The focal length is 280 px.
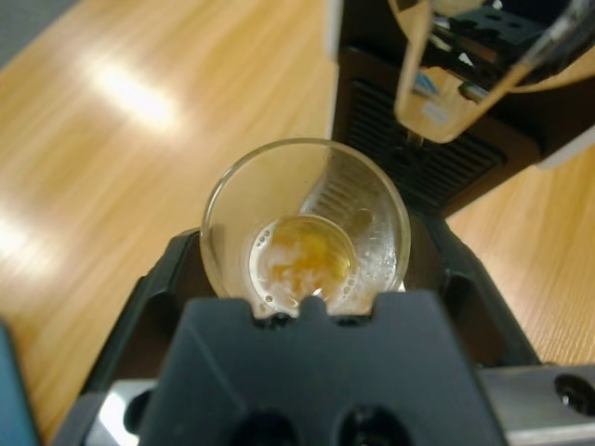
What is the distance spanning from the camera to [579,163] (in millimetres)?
239

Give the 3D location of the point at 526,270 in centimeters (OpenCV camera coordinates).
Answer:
(17.3, 2.3, 21.3)

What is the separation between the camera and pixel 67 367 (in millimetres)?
187

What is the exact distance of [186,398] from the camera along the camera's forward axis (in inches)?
1.71

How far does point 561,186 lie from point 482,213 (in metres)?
0.08

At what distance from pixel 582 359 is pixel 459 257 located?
0.21 metres

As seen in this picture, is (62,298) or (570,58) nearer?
(570,58)

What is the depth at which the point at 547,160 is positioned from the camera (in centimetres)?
10.3

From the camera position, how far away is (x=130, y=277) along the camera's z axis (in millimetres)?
204

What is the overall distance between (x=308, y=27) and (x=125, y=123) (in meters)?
0.20

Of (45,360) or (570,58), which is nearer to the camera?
(570,58)

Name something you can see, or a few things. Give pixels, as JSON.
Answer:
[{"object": "clear glass tumbler", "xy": [306, 226]}]

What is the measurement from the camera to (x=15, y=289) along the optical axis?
19.9cm

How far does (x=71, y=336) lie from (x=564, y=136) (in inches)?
11.48

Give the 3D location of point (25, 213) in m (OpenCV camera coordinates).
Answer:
(-0.221, -0.022, 0.214)

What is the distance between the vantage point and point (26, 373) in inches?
7.24

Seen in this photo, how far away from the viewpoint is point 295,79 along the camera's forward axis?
0.25m

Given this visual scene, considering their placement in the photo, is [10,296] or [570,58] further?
[10,296]
